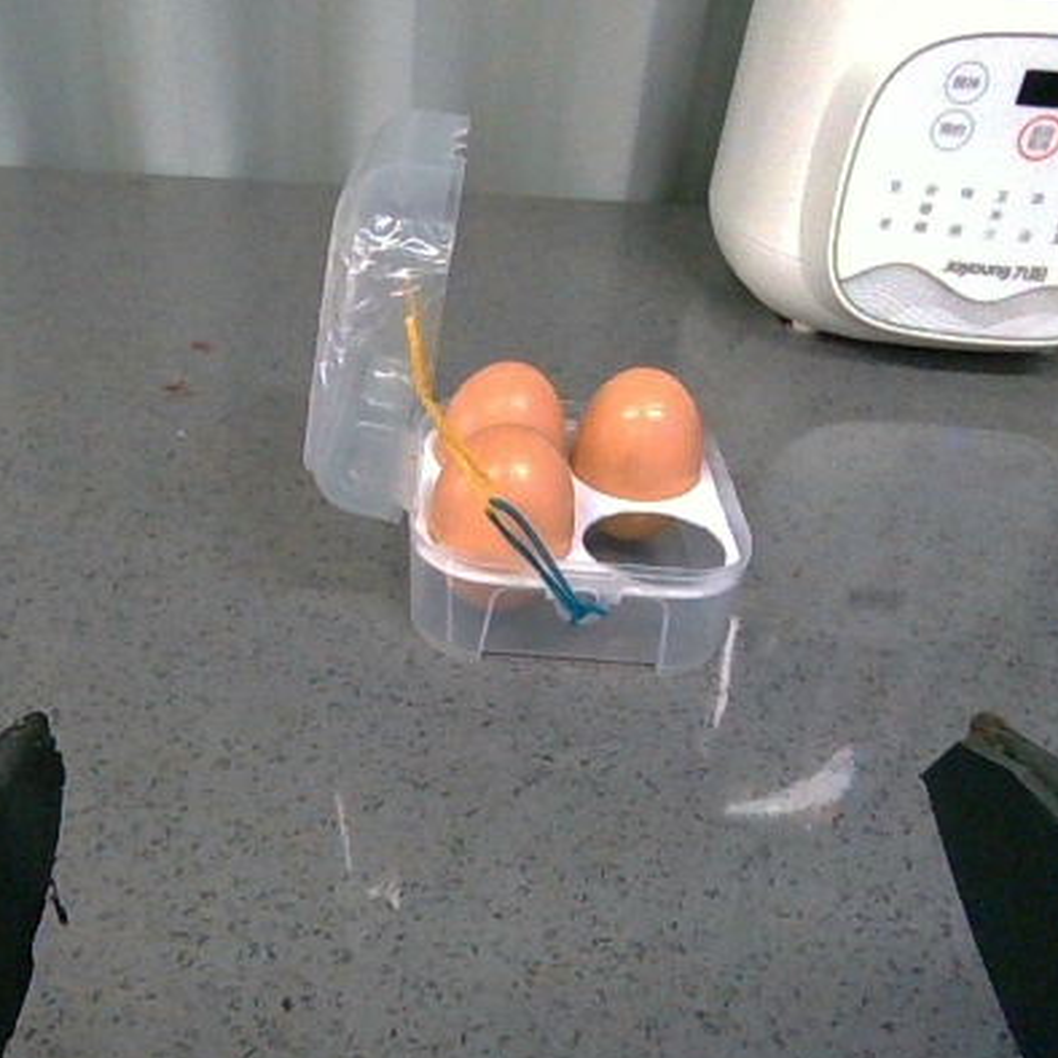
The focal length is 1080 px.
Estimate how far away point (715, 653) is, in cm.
32.1
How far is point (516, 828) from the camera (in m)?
0.260
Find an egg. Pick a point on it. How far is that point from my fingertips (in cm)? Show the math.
Where the fingertips would meet: pixel (495, 754), depth ≈ 10.2 cm
Egg: pixel (500, 393), depth ≈ 33.5 cm
Forward = object depth - fingertip depth = 33.5 - 10.2 = 23.3 cm
Right of the fingertips ≈ 2.2 cm
Down from the fingertips ≈ -6.4 cm
Total distance = √(forward² + right² + down²) = √(23.3² + 2.2² + (-6.4)²) = 24.3 cm
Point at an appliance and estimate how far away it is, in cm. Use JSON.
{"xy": [978, 116], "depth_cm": 44.1}
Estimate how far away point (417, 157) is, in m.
0.263
